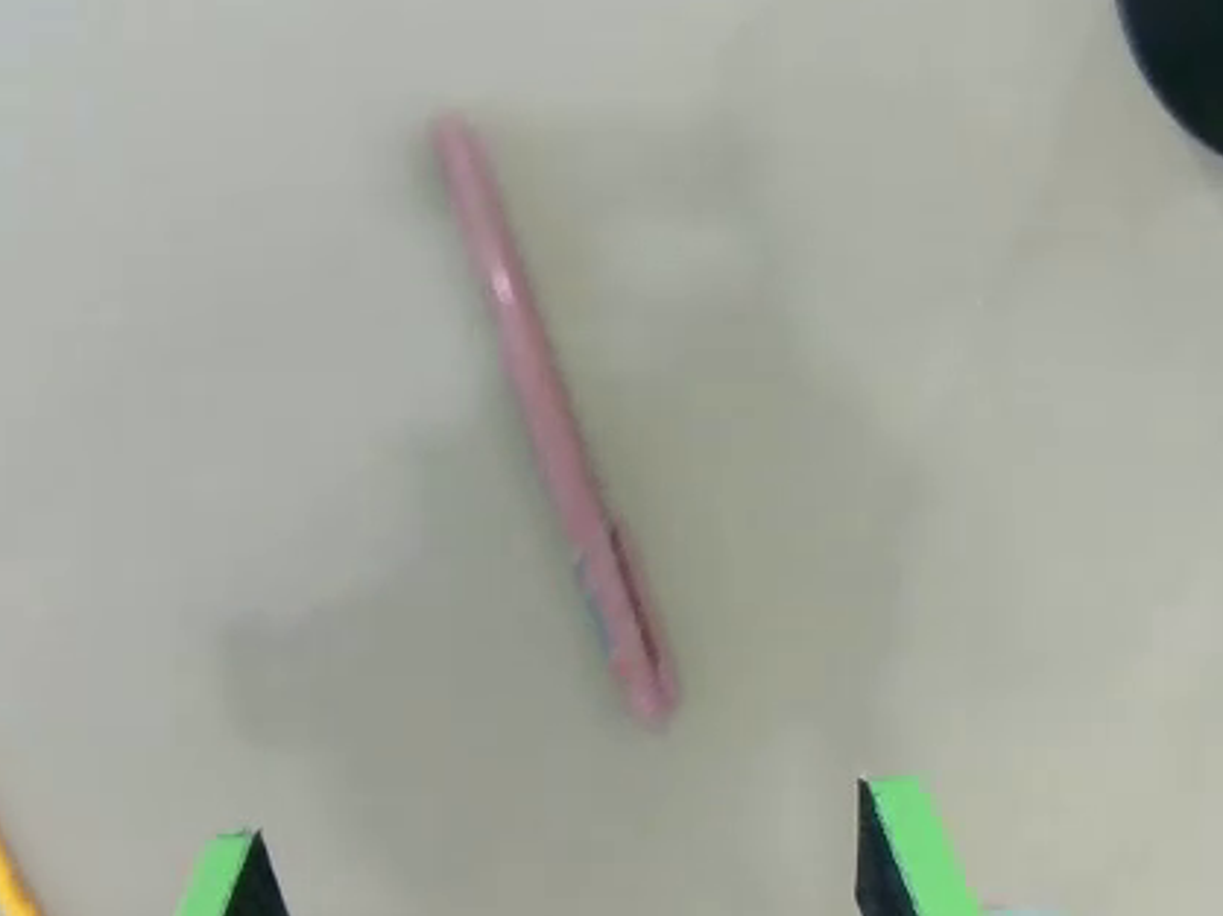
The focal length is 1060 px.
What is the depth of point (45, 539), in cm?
23.9
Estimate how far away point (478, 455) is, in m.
0.234
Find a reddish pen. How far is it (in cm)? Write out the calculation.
Pixel: (607, 557)
Endpoints: (446, 117), (661, 721)
Size in pixels = √((661 - 446)² + (721 - 117)²) = 641 px
Real size ≈ 14.5 cm
Depth = focal length · real size / size in pixels = 1060 · 14.5 / 641 = 24.0 cm
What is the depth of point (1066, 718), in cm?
24.6
